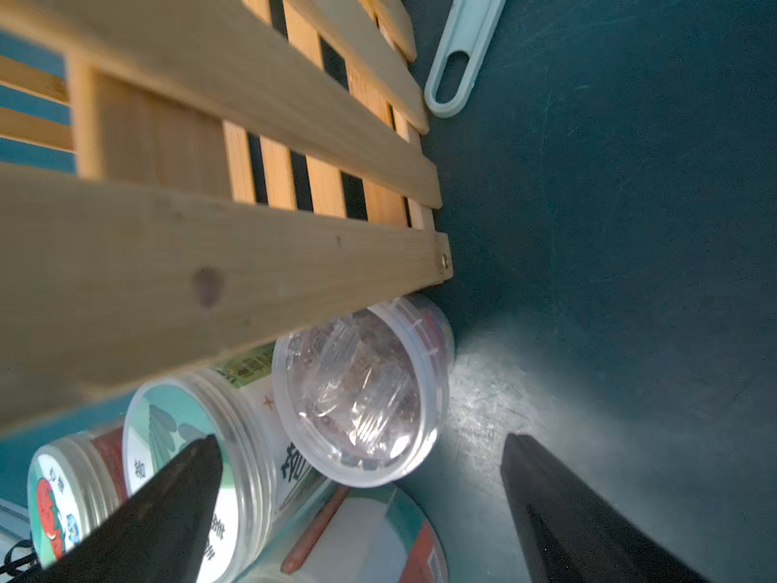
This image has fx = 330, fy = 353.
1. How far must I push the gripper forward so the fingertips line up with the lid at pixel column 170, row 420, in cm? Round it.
3
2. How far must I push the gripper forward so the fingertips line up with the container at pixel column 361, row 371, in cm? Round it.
3
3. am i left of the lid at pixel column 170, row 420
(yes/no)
no
